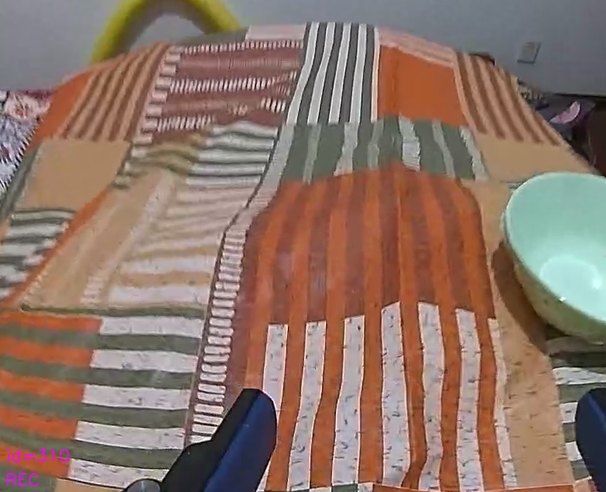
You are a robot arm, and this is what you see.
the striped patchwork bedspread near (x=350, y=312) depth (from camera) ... 284 millimeters
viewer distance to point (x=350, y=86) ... 572 millimeters
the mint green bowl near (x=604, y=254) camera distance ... 301 millimeters
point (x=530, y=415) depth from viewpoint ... 233 millimeters
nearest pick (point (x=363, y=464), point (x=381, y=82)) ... point (x=363, y=464)
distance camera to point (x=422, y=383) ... 233 millimeters
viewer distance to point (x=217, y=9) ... 1263 millimeters
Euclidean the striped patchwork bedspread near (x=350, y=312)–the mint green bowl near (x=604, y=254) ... 196 millimeters
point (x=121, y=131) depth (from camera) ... 574 millimeters
